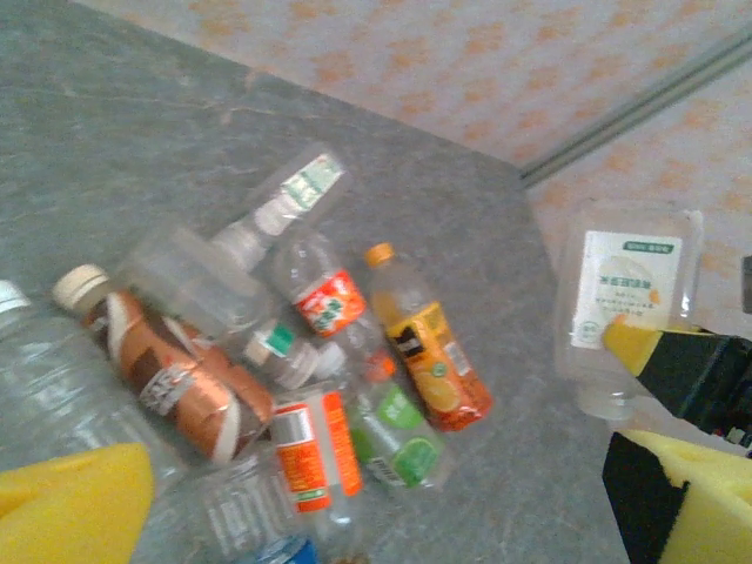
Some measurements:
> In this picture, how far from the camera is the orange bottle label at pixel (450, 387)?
45 cm.
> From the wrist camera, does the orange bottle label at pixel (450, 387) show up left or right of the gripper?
Right.
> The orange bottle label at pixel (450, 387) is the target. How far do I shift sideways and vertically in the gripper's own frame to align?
7 cm right, then 22 cm down.
